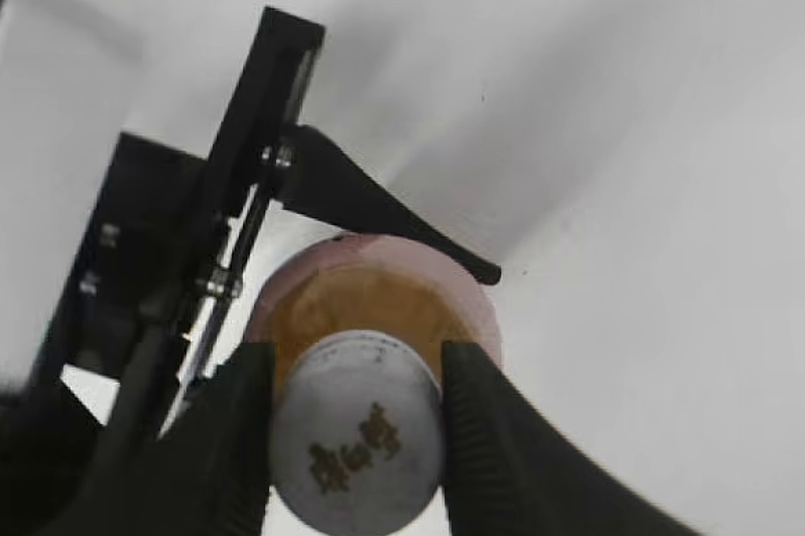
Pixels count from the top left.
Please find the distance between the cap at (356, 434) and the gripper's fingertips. 21 mm in a straight line.
